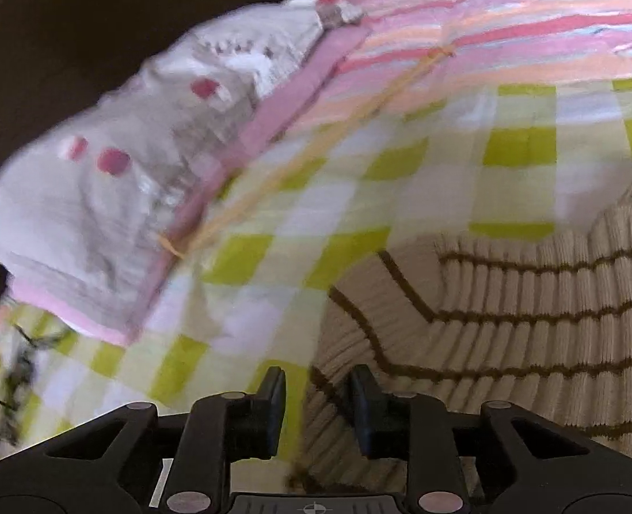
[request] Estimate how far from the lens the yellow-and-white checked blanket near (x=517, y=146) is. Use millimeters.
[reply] 292
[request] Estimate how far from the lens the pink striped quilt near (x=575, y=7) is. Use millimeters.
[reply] 423
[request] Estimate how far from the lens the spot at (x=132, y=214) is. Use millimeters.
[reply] 405
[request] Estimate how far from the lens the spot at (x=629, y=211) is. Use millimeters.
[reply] 191
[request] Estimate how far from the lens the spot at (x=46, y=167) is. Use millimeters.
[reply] 417
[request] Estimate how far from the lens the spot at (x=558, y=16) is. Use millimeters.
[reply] 427
